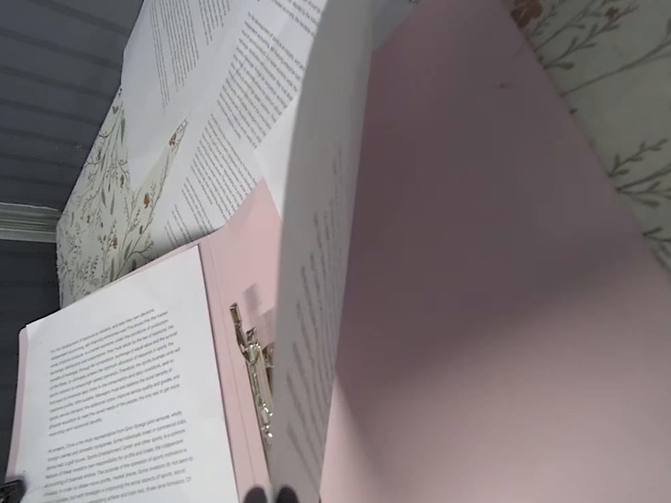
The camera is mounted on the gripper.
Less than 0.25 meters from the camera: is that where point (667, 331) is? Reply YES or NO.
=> YES
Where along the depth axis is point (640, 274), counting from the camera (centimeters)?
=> 17.2 centimeters
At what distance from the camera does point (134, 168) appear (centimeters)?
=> 51.1 centimeters
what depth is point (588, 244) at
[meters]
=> 0.183 meters
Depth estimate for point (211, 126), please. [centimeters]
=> 39.0 centimeters
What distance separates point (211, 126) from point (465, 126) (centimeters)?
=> 24.4 centimeters
